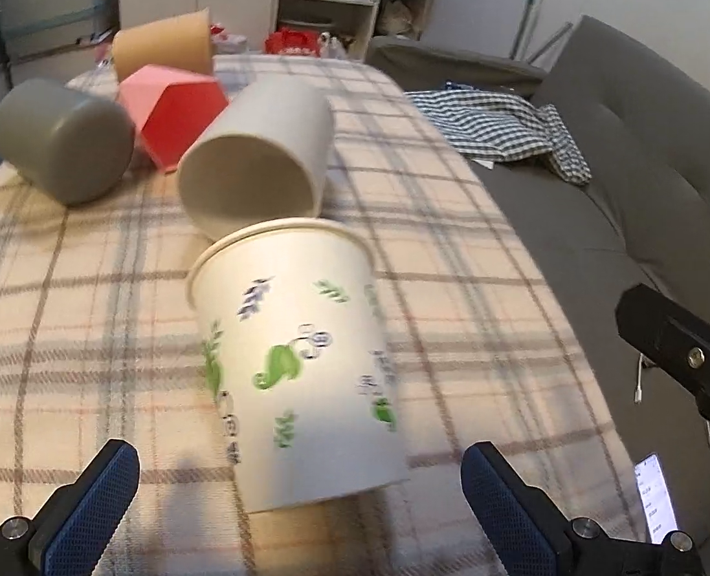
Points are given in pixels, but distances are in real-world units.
The vector from the point at x=116, y=368 to the point at x=200, y=527 has a length of 8cm.
Straight-line distance, the point at x=328, y=476 to the point at x=474, y=432: 10cm.
Seen from the camera, the point at x=328, y=476 lies at a depth of 9cm.
The depth at the point at x=122, y=145 is 20cm.
The camera is separated from the point at x=399, y=18 by 186cm.
The distance from the camera to the point at x=595, y=180 minus the distance to the point at x=200, y=527 comes out to 75cm.
From where the picture was taken, the point at x=116, y=368 is about 15cm away.
The point at x=474, y=432 has a depth from the camera of 17cm.
